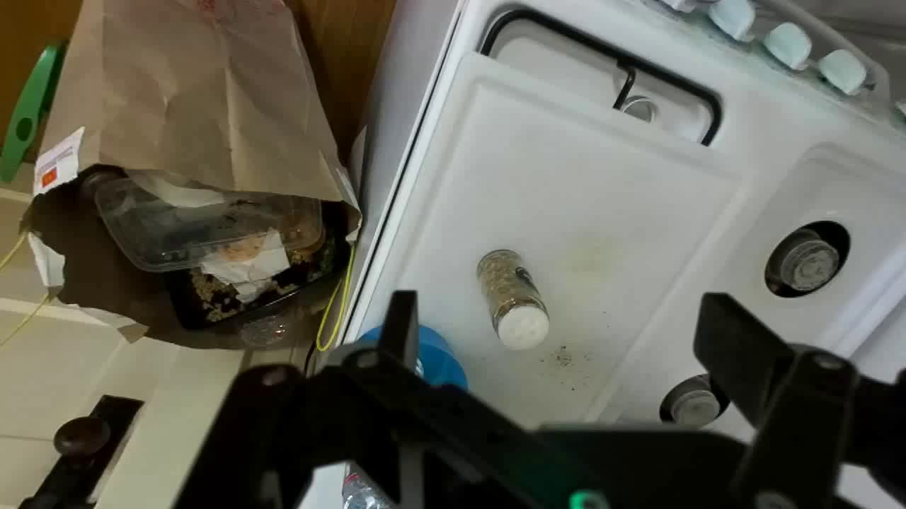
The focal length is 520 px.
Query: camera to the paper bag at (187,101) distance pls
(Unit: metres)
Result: ~0.503 metres
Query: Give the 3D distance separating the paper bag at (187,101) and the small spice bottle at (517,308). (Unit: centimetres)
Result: ~38.1 centimetres
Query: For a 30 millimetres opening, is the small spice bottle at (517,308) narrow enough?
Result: No
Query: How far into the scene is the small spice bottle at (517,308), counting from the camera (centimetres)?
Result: ~37.5 centimetres
